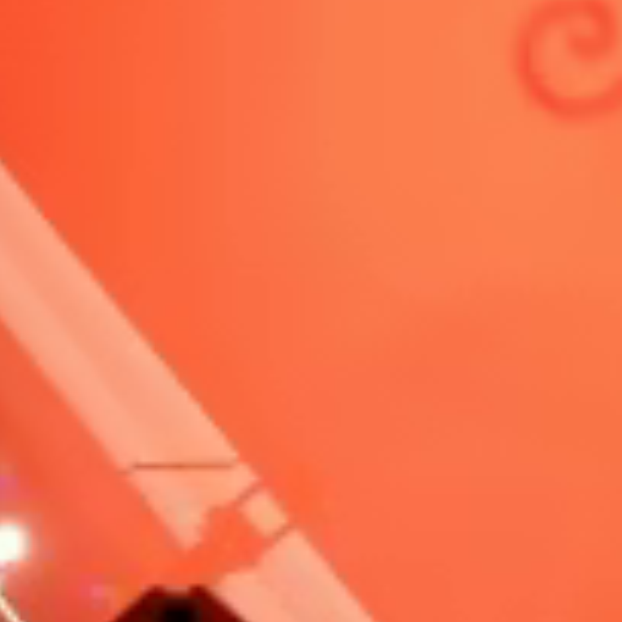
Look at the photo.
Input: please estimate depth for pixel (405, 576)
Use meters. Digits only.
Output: 0.347
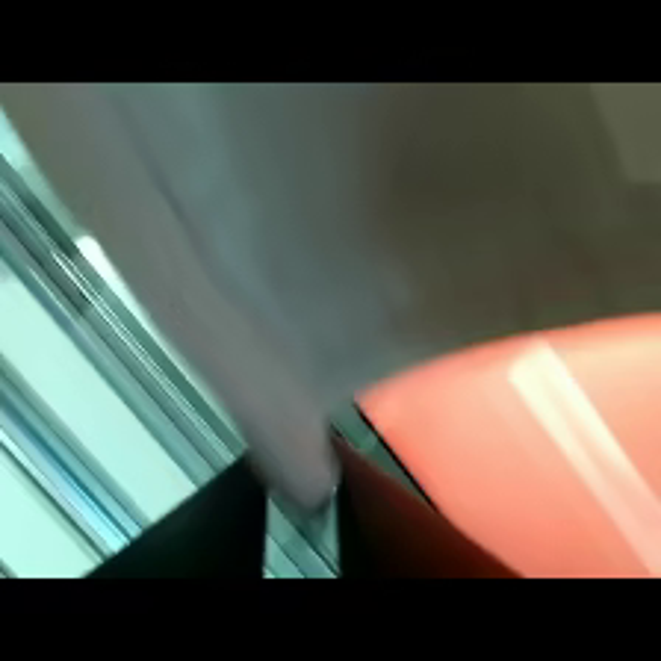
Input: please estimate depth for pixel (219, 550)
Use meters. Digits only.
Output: 0.109
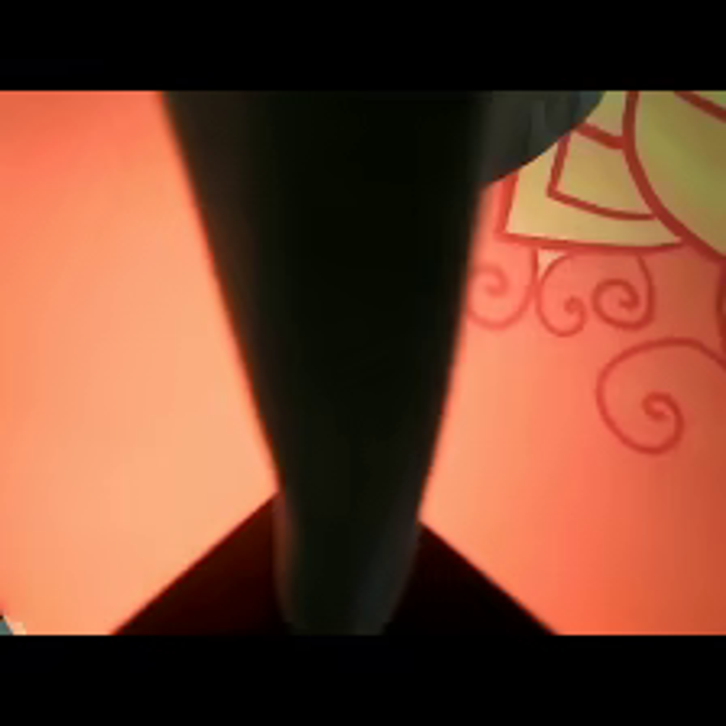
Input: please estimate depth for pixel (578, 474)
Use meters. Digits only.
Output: 0.282
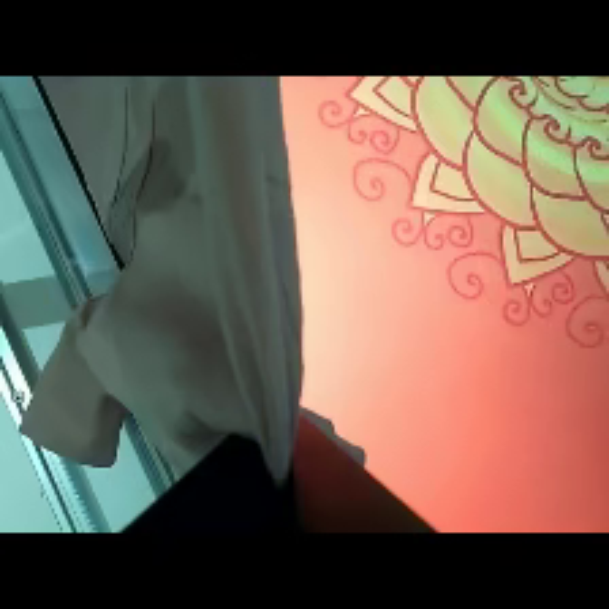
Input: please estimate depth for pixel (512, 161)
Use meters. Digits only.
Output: 0.604
